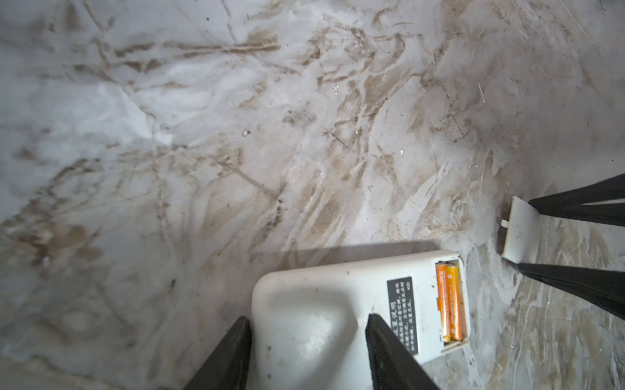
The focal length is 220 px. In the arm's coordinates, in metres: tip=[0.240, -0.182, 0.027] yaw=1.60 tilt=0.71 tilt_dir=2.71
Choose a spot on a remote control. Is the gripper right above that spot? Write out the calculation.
Remote control: pixel (321, 296)
Spot straight below the gripper: (305, 331)
Gap right in the picture ≈ 0.007 m
Gap up in the picture ≈ 0.013 m
Picture right, in the arm's axes = (cos(yaw), sin(yaw)) = (cos(1.60), sin(1.60)) = (-0.029, 1.000)
Picture up, in the arm's axes = (-sin(yaw), cos(yaw)) = (-1.000, -0.029)
Move = gap right × picture right + gap up × picture up = 0.007 × (-0.029, 1.000) + 0.013 × (-1.000, -0.029) = (-0.013, 0.007) m
New position = tip + move = (0.240, -0.182) + (-0.013, 0.007) = (0.227, -0.175) m
Distance to move = √((-0.013)² + 0.007²) = 0.015 m
Lined up (within 0.02 m)? 0.015 < 0.02, so yes
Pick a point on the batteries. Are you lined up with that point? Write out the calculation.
Batteries: pixel (449, 302)
Spot straight below the gripper: (305, 331)
Gap right in the picture ≈ 0.091 m
Gap up in the picture ≈ 0.002 m
Picture right, in the arm's axes = (cos(yaw), sin(yaw)) = (cos(1.60), sin(1.60)) = (-0.029, 1.000)
Picture up, in the arm's axes = (-sin(yaw), cos(yaw)) = (-1.000, -0.029)
Move = gap right × picture right + gap up × picture up = 0.091 × (-0.029, 1.000) + 0.002 × (-1.000, -0.029) = (-0.005, 0.091) m
New position = tip + move = (0.240, -0.182) + (-0.005, 0.091) = (0.235, -0.091) m
Distance to move = √((-0.005)² + 0.091²) = 0.091 m
Lined up (within 0.02 m)? 0.091 ≥ 0.02, so no
